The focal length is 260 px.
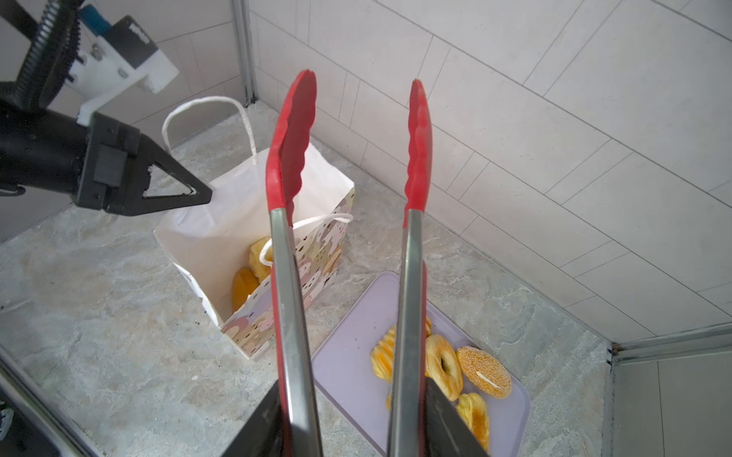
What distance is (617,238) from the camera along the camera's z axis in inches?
19.29

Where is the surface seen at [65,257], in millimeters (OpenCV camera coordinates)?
(-521, 15, 465)

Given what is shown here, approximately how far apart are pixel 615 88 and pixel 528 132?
0.114 m

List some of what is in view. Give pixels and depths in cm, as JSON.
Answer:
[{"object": "ridged loaf", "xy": [382, 357], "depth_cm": 45.7}, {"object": "seeded bun", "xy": [483, 372], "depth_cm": 47.1}, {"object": "lilac tray", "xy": [347, 357], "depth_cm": 48.0}]

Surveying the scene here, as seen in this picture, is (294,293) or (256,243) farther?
(256,243)

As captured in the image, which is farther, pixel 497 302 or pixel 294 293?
pixel 497 302

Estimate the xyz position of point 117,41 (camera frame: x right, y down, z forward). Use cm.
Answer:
(-18.7, -15.4, 20.5)

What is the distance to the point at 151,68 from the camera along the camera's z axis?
0.221 m

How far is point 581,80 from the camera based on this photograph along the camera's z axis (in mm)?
386

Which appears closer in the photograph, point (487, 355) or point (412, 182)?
point (412, 182)

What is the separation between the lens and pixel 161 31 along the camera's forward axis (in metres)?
0.534

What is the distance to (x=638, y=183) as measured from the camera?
1.393 feet

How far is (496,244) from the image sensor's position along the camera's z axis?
65.5cm

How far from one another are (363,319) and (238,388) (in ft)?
0.803

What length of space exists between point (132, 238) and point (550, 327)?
3.033 ft

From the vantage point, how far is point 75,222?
498mm

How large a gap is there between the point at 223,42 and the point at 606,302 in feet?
3.573

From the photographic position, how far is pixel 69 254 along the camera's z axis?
46.9 cm
